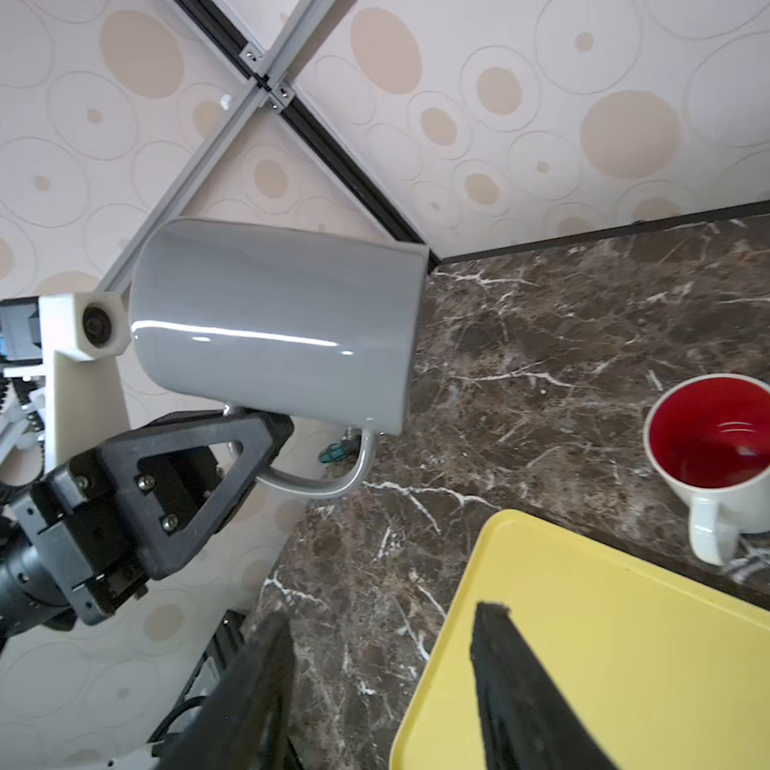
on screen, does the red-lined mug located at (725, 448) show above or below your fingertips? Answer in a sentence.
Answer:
The red-lined mug located at (725, 448) appears above the fingertips in the picture.
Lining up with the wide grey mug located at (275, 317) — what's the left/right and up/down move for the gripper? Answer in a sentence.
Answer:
The gripper is lined up with the wide grey mug located at (275, 317) once it moves 4.0 cm to the left and 3.2 cm up.
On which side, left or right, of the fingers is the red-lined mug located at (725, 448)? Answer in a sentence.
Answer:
With the gripper as reference, the red-lined mug located at (725, 448) sits to the right.
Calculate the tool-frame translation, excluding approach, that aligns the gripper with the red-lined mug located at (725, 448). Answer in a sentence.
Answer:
In the gripper frame, pointing the fingers straight at the red-lined mug located at (725, 448) calls for a shift of 27.4 cm to the right and 11.0 cm down.
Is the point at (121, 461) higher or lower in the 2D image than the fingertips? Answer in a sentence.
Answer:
The point at (121, 461) is higher in the 2D image.
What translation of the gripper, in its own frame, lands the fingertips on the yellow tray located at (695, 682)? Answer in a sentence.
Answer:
To land the fingertips on the yellow tray, translate the gripper 21.6 cm to the right, 21.8 cm down and 11.3 cm forward.
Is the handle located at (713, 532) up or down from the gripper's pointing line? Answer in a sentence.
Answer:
In the gripper's frame, the vertical direction toward the handle located at (713, 532) is down.
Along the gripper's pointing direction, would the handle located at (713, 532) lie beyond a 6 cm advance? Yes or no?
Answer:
yes
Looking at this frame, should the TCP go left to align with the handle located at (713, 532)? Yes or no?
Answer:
no
